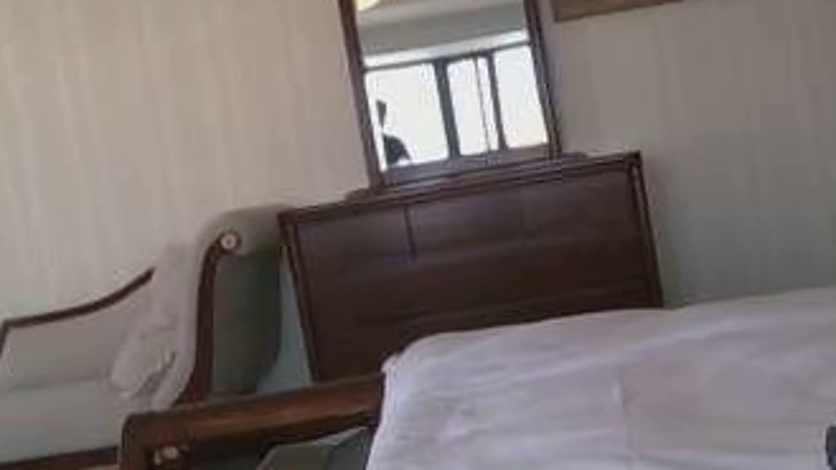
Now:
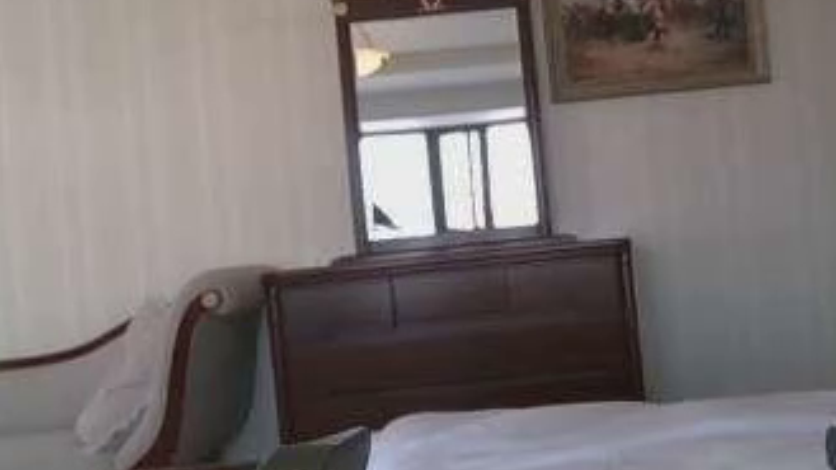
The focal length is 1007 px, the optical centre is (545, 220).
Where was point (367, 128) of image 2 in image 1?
[372, 62]
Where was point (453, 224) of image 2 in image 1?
[465, 150]
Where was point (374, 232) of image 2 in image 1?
[386, 163]
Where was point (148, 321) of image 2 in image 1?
[171, 266]
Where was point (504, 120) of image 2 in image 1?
[508, 44]
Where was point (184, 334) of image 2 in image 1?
[207, 276]
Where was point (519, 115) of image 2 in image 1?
[522, 38]
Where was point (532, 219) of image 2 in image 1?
[542, 140]
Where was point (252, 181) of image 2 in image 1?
[261, 122]
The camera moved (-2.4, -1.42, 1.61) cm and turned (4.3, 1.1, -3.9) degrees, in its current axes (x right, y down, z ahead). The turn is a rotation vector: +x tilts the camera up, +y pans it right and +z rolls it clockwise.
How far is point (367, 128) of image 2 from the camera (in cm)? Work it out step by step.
Same point in image 1: (372, 62)
Lens distortion: small
With the camera's turn undone = (372, 62) rotated by (-4.3, -1.1, 3.9) degrees = (362, 126)
Parallax in x = 362 - 367 = -5 px, too small to triangulate
Depth ≈ 359.6 cm
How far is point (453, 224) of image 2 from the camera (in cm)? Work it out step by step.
Same point in image 1: (465, 150)
Lens distortion: small
With the camera's turn undone = (465, 150) rotated by (-4.3, -1.1, 3.9) degrees = (448, 220)
Parallax in x = 448 - 453 = -5 px, too small to triangulate
Depth ≈ 361.6 cm
